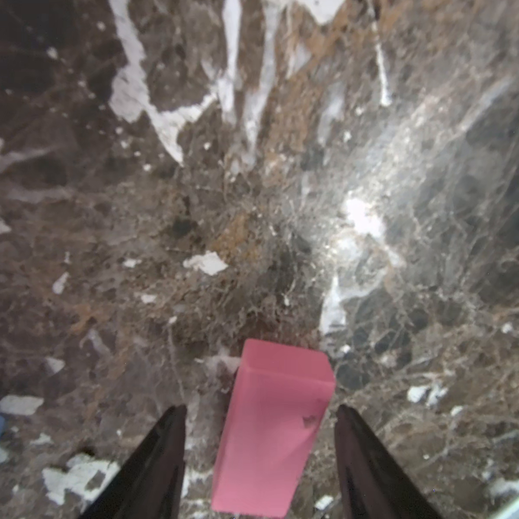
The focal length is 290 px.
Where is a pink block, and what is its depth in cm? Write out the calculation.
Location: (286, 382)
Edges: (226, 420), (313, 442)
Size in the image = sqrt((313 - 226)^2 + (442 - 420)^2) = 90 px
Physical size: about 3.0 cm
Depth = focal length * physical size / size in the image = 290 * 3.0 / 90 = 9.7 cm
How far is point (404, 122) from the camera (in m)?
0.08
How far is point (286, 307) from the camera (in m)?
0.10
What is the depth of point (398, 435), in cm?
11.9
